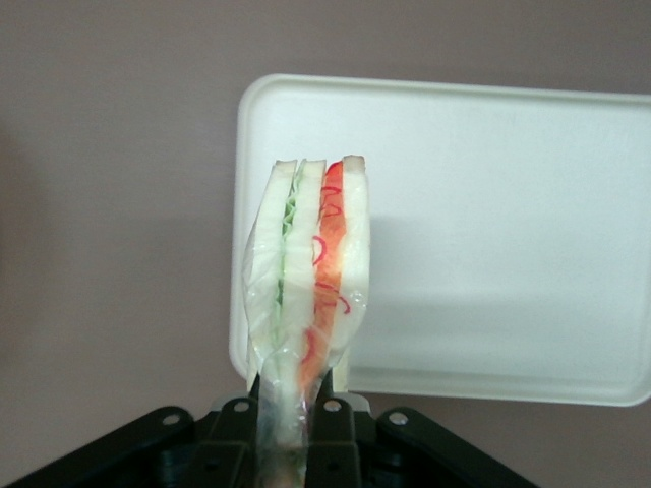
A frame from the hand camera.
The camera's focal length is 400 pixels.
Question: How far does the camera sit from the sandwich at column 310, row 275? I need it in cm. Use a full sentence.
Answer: Along the camera's viewing axis, the sandwich at column 310, row 275 is 14.5 centimeters out.

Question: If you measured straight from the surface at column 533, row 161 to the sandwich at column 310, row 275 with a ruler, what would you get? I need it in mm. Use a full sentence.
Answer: From the surface at column 533, row 161 to the sandwich at column 310, row 275 it is 283 millimeters.

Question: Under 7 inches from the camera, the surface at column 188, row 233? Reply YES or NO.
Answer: NO

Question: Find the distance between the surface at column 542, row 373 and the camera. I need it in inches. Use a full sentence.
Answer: The estimated depth of the surface at column 542, row 373 from the camera is 14.0 inches.

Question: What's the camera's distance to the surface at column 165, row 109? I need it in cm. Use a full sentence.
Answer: The surface at column 165, row 109 is at a depth of 34.3 centimeters.

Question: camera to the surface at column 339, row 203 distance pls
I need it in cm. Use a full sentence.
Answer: The surface at column 339, row 203 sits 16.2 centimeters from the camera.

